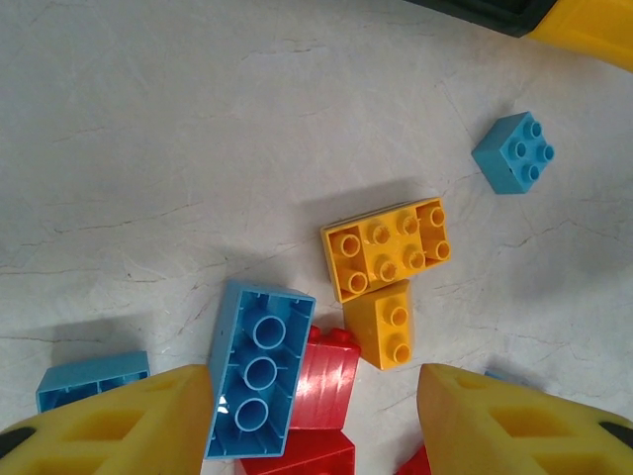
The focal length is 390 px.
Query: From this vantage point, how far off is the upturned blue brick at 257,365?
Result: About 151 mm.
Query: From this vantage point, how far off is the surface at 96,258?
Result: About 140 mm.
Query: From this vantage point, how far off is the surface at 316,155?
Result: About 175 mm.
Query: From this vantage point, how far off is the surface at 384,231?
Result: About 167 mm.
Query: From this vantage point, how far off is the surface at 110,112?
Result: About 139 mm.
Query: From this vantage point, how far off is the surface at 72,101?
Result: About 134 mm.
